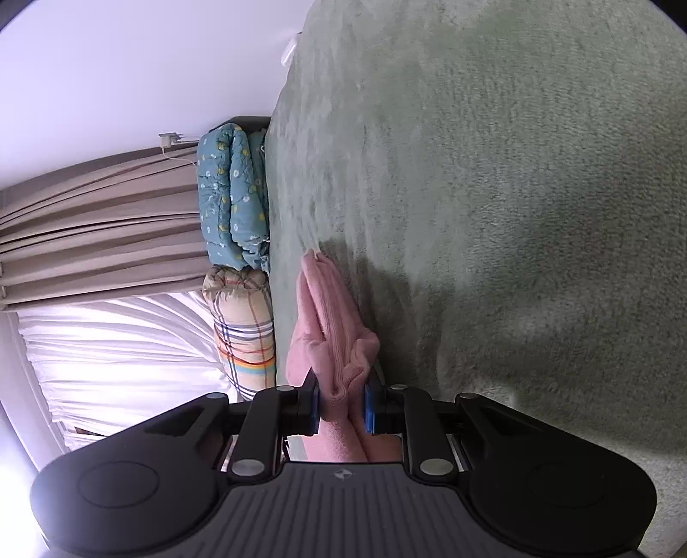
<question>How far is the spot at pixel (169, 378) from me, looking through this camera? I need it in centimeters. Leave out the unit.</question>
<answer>191.6</answer>
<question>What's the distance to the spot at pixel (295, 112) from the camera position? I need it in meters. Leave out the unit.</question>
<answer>0.530</answer>
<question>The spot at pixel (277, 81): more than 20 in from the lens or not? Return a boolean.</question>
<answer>True</answer>
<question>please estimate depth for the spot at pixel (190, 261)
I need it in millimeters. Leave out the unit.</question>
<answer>1713</answer>
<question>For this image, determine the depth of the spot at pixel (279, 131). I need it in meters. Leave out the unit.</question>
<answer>0.768</answer>
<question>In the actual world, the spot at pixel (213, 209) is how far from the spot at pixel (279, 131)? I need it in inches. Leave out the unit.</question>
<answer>27.3</answer>
